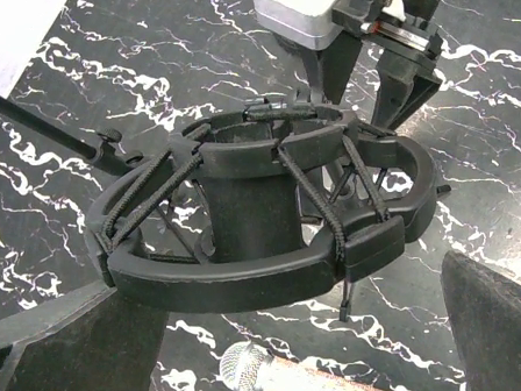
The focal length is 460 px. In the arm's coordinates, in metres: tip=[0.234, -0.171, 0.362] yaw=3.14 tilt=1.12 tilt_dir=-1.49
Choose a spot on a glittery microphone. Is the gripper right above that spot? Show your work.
Glittery microphone: pixel (250, 371)
Spot straight below the gripper: (307, 261)
Gap right in the image ≈ -0.110 m
Gap up in the image ≈ -0.068 m
Image right, in the arm's axes = (cos(yaw), sin(yaw)) = (cos(3.14), sin(3.14)) = (-1.000, 0.002)
Image up, in the arm's axes = (-sin(yaw), cos(yaw)) = (-0.002, -1.000)
Move = gap right * image right + gap up * image up = -0.110 * (-1.000, 0.002) + (-0.068) * (-0.002, -1.000) = (0.110, 0.068) m
Target = tip + move = (0.234, -0.171) + (0.110, 0.068) = (0.344, -0.103) m
Distance to move = sqrt(0.110^2 + 0.068^2) = 0.129 m
Lined up (within 0.02 m)? 0.129 >= 0.02, so no
